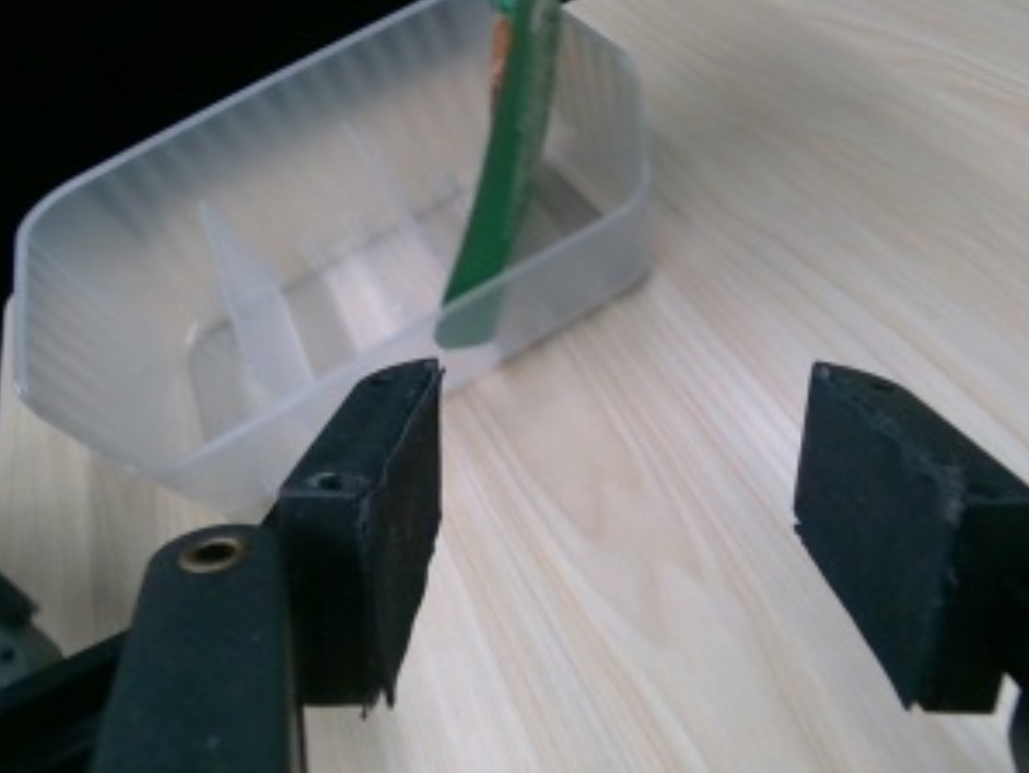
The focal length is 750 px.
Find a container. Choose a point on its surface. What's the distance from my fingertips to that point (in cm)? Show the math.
Where the fingertips would meet: pixel (607, 402), depth ≈ 11.2 cm
Container: pixel (236, 260), depth ≈ 35.8 cm
Forward = object depth − fingertip depth = 35.8 − 11.2 = 24.6 cm
Right of the fingertips ≈ -15.8 cm
Down from the fingertips ≈ -5.4 cm
Straight-line distance = √(forward² + right² + down²) = √(24.6² + (-15.8)² + (-5.4)²) = 29.7 cm
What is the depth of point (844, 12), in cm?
41.3
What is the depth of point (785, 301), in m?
0.30
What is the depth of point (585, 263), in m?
0.29
